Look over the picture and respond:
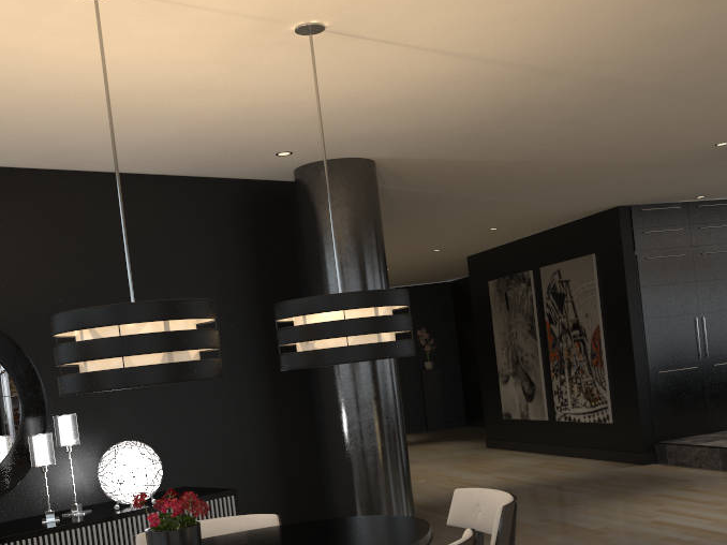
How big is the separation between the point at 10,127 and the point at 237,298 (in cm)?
204

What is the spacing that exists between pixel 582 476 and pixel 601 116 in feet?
15.4

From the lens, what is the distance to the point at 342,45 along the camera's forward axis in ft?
13.5

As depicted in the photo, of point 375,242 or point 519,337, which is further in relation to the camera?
point 519,337

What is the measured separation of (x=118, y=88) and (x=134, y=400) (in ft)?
7.01

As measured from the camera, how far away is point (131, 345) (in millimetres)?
2888

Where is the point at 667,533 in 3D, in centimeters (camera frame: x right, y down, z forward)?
(210, 179, 635)

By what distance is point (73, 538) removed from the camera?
4716 millimetres

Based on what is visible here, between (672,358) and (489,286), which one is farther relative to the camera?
(489,286)

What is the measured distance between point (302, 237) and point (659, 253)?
16.9 ft

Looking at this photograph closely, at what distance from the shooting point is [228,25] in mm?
3729

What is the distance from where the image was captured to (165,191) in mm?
6103

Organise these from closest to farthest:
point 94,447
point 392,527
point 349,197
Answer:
1. point 392,527
2. point 94,447
3. point 349,197

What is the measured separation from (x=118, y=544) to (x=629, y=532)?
361 centimetres

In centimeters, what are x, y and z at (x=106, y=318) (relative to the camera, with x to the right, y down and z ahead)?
(-78, 14, 289)

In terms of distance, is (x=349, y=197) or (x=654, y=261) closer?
(x=349, y=197)

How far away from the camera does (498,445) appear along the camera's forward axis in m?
13.0

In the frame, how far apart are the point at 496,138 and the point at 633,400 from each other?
4772 mm

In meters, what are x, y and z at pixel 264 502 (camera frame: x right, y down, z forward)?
(-0.67, 1.54, 6.22)

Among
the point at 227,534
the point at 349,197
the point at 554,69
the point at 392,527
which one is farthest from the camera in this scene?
the point at 349,197

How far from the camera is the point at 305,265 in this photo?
6390 millimetres

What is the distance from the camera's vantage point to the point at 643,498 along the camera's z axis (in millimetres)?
7828

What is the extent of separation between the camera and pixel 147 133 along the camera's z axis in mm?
5115
